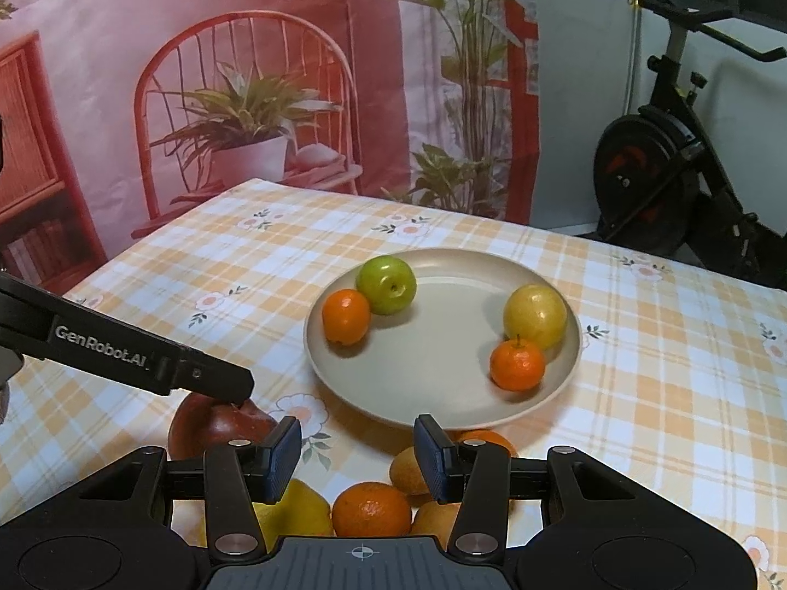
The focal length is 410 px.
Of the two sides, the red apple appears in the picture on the left.
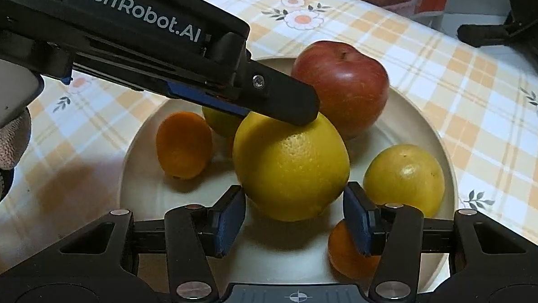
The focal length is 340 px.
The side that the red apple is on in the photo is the right.
